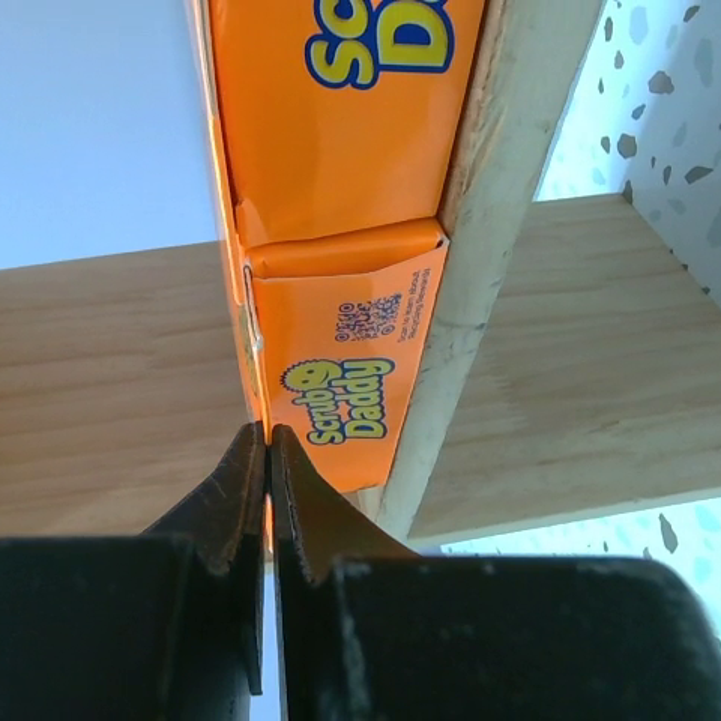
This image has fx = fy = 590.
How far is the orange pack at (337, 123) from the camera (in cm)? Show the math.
Actual span ~ 3.8 cm
Endpoints: (224, 123), (455, 123)
Apparent span = 455 - 224 = 231 px
Depth = focal length * actual span / apparent span = 590 * 3.8 / 231 = 9.7 cm
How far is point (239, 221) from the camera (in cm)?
10.5
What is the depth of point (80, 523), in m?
0.249
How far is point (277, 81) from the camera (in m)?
0.090
